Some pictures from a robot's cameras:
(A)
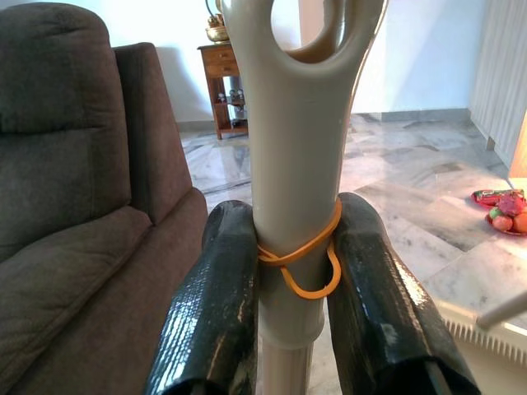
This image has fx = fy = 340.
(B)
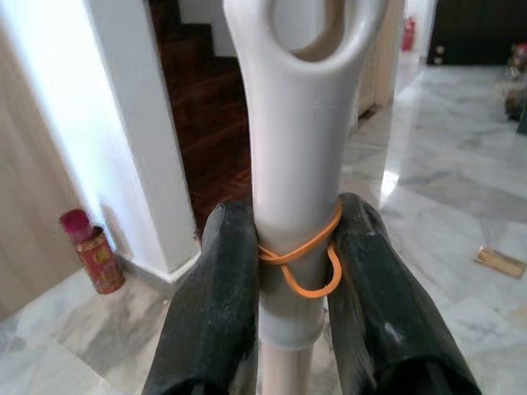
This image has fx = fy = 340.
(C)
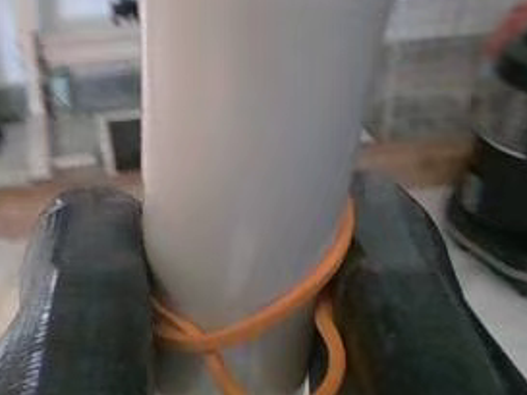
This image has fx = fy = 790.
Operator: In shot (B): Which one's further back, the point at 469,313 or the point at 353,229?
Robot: Farther: the point at 469,313
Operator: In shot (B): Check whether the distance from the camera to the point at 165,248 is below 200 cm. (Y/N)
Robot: Y
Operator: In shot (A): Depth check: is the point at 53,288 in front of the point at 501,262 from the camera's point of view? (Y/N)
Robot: Y
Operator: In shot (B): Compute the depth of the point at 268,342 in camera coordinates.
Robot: I'd estimate 10.4 cm.
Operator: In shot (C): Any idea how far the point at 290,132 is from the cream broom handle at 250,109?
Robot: They're about 0.4 cm apart.
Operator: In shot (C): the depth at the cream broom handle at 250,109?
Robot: Its depth is about 6.5 cm.
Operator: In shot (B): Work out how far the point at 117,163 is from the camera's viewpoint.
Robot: Somewhere near 87.5 cm.
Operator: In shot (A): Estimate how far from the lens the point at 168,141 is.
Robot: 83.6 cm.
